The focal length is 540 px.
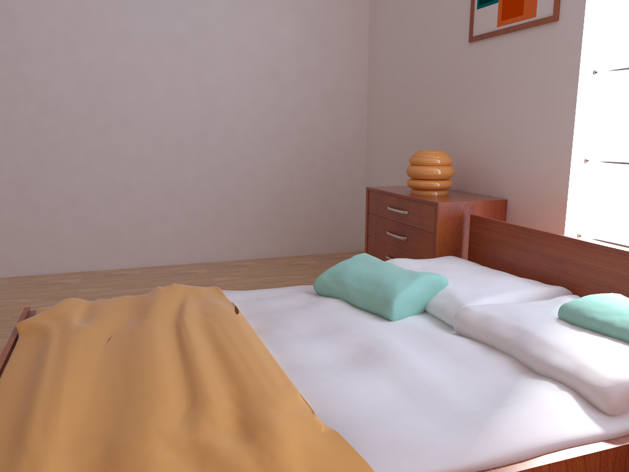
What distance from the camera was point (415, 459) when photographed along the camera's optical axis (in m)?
1.09

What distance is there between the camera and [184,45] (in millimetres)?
3713

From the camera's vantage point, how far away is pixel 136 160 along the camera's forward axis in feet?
12.3

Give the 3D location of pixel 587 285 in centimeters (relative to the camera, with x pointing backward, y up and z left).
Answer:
(-202, -18, -101)

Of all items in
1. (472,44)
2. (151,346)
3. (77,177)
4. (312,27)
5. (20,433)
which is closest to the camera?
(20,433)

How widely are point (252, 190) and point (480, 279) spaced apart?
227 cm

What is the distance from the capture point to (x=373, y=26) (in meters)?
4.06

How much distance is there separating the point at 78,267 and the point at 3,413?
2.65m

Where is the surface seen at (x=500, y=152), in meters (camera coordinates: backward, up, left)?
(-2.80, 0.43, -0.96)

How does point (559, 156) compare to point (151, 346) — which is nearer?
point (151, 346)

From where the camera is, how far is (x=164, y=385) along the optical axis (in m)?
1.33

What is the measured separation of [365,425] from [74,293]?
2564 millimetres

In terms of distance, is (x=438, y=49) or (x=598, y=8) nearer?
(x=598, y=8)

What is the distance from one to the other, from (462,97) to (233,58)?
1.66 metres

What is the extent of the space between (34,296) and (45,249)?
1.82ft

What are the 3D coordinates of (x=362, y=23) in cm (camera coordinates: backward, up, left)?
(-411, 161, -36)

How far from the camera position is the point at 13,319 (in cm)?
279

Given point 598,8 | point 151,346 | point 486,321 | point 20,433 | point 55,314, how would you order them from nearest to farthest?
1. point 20,433
2. point 151,346
3. point 486,321
4. point 55,314
5. point 598,8

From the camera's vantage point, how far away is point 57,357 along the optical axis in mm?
1512

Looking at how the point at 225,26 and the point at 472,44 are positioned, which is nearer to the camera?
the point at 472,44

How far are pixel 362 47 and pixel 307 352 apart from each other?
3.13 meters

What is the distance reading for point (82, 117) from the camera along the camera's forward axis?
11.7 ft

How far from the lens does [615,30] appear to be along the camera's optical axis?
2.33 metres
